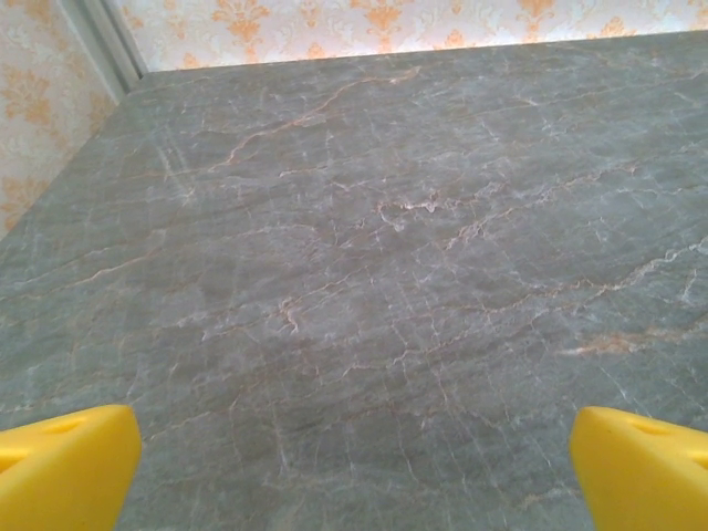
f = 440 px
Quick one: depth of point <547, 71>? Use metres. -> 0.356 metres
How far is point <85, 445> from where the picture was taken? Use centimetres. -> 7.7 centimetres
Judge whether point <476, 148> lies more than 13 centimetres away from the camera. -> yep
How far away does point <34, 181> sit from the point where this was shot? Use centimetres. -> 38.8 centimetres
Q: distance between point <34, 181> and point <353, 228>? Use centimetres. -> 31.5 centimetres
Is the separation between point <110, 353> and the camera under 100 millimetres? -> nope
